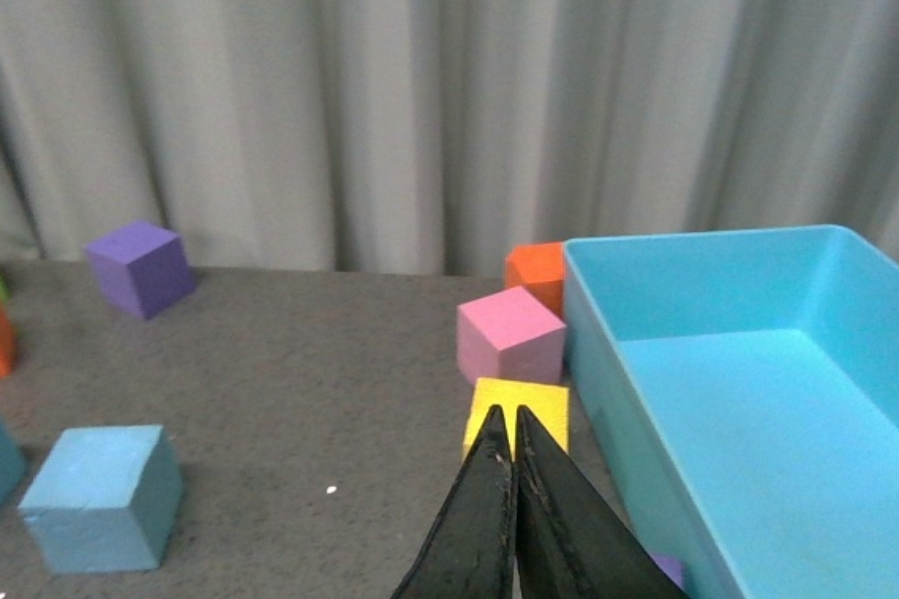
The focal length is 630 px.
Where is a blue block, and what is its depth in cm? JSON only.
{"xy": [98, 509], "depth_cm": 32.9}
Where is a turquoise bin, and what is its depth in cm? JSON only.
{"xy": [759, 372], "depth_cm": 50.1}
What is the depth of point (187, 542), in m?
0.375
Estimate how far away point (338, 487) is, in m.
0.410
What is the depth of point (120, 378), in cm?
49.9
